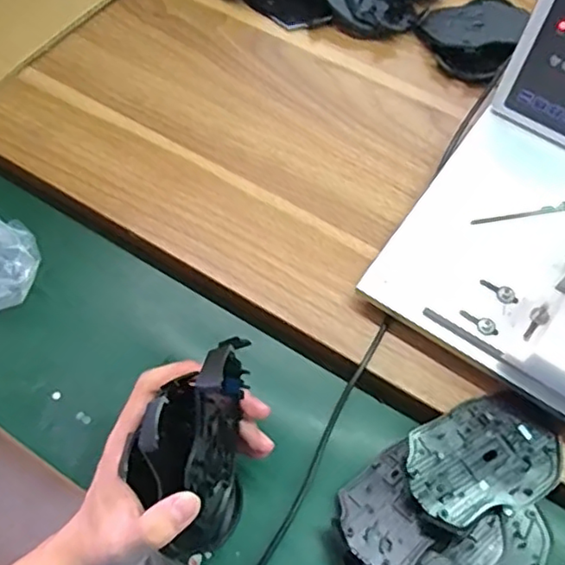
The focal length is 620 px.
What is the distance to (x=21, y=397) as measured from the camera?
471mm

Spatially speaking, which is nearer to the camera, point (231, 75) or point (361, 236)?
point (361, 236)

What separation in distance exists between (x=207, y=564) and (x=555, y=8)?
450 mm

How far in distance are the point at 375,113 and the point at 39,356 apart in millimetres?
359

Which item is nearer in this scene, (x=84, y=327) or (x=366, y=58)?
(x=84, y=327)

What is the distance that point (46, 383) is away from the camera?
475mm

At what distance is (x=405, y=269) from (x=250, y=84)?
0.777ft

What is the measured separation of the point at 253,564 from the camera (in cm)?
41.6

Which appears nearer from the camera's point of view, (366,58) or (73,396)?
(73,396)

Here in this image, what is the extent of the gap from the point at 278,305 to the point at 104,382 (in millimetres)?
148

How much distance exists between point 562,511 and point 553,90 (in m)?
0.307

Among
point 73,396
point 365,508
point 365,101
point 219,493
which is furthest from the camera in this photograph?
point 365,101

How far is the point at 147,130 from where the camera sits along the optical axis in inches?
21.83

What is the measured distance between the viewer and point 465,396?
44.6 centimetres

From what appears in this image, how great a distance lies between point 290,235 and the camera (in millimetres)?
508

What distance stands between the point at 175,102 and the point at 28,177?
0.146 meters

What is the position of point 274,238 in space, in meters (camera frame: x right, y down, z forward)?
(-0.007, -0.035, 0.508)

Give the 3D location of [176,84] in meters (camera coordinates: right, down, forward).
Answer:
(-0.098, -0.182, 0.575)

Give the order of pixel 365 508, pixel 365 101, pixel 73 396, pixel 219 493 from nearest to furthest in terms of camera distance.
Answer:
pixel 219 493 < pixel 365 508 < pixel 73 396 < pixel 365 101

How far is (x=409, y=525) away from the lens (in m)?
0.415

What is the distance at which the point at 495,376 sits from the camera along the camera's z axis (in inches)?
17.31

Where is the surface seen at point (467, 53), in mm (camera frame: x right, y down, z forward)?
(166, -205, 576)

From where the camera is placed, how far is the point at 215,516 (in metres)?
0.386
